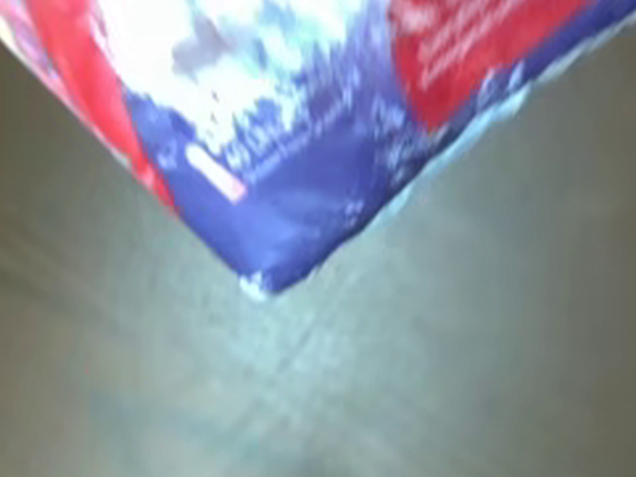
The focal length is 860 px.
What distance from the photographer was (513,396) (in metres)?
0.269

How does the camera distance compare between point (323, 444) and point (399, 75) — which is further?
point (323, 444)

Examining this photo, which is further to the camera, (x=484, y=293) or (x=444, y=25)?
(x=484, y=293)

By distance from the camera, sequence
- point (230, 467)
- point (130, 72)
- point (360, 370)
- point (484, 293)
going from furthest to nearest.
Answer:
point (230, 467) → point (360, 370) → point (484, 293) → point (130, 72)

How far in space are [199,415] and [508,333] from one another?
0.117 m

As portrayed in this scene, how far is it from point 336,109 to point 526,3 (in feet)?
0.142

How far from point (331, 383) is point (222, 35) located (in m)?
0.142

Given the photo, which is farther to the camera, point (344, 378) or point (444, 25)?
point (344, 378)

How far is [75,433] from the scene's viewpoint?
336mm

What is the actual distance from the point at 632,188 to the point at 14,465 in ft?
0.868

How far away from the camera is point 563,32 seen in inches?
6.48

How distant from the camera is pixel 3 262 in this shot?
0.311 metres

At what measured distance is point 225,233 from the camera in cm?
20.2

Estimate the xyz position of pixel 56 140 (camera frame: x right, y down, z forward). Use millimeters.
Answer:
(-88, -33, 282)

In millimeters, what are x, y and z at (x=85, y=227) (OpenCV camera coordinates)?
(-81, -4, 293)

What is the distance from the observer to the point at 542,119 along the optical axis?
232mm

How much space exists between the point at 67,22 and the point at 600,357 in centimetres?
17.4

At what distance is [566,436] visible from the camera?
0.882 feet

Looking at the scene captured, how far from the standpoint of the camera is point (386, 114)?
0.178 m

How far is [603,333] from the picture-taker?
0.252 m

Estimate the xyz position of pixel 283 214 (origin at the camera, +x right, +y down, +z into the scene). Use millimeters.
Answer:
(-8, -6, 195)

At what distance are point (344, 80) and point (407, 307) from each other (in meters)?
0.107

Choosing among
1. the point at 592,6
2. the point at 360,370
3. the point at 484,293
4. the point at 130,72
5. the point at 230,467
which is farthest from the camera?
the point at 230,467
